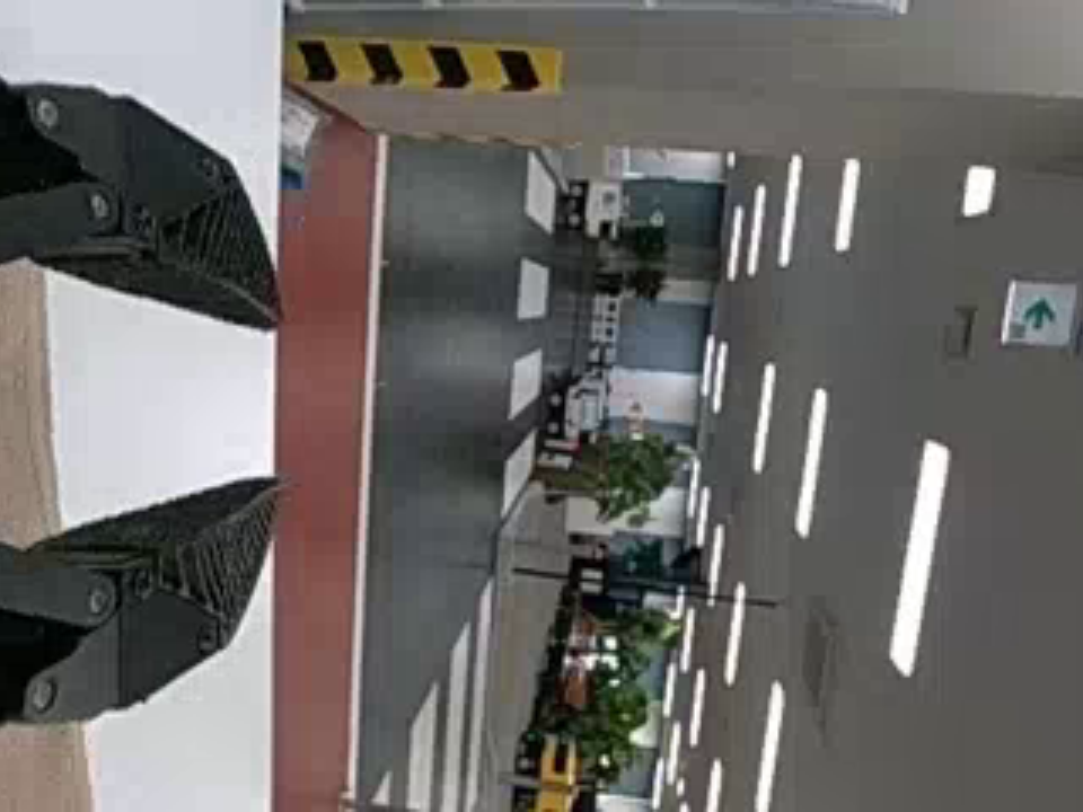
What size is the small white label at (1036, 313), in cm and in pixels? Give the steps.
Real size ≈ 23.4 cm
Endpoints: (1007, 311), (1075, 317)
Size in pixels = √((1075 − 1007)² + (317 − 311)²) = 68 px
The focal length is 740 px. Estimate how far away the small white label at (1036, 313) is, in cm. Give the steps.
Distance from the camera = focal length × real size / size in pixels = 740 × 23.4 / 68 = 254.6 cm
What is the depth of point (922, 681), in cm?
373.5
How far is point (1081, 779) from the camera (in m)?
2.488
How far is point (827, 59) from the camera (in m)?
1.816
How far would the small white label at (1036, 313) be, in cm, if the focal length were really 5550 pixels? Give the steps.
Distance from the camera = focal length × real size / size in pixels = 5550 × 23.4 / 68 = 1909.9 cm
